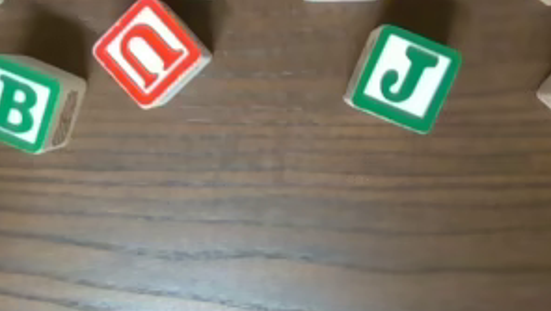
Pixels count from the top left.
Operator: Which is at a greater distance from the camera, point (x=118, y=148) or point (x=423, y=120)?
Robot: point (x=118, y=148)
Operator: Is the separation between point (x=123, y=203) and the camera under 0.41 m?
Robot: yes
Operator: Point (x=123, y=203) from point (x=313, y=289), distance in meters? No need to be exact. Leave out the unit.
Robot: 0.09
